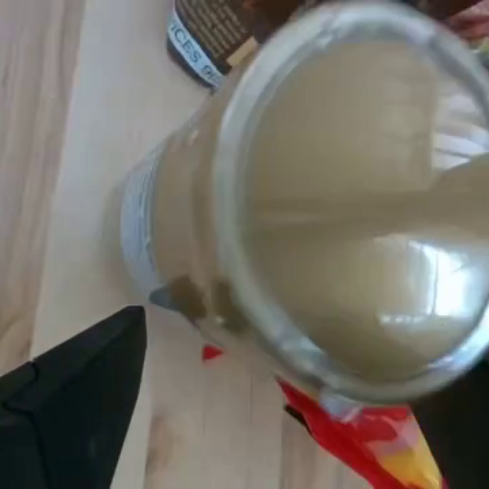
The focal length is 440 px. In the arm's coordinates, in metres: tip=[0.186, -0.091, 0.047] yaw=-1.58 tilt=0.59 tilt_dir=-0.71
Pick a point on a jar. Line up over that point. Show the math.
Jar: pixel (341, 204)
Where the gripper would land: (198, 312)
Error right in the picture ~ -0.014 m, ignoring height (the point only appears right of the landing spot because of the viewpoint)
Error up in the picture ~ 0.022 m
Picture right, in the arm's axes = (cos(yaw), sin(yaw)) = (cos(-1.58), sin(-1.58)) = (-0.009, -1.000)
Picture up, in the arm's axes = (-sin(yaw), cos(yaw)) = (1.000, -0.009)
Move = error right * picture right + error up * picture up = -0.014 * (-0.009, -1.000) + 0.022 * (1.000, -0.009) = (0.022, 0.014) m
Goal = tip + move = (0.186, -0.091) + (0.022, 0.014) = (0.208, -0.077) m
Length of the move = sqrt(0.022**2 + 0.014**2) = 0.026 m
Already lined up (within 0.02 m)? 0.026 >= 0.02, so no
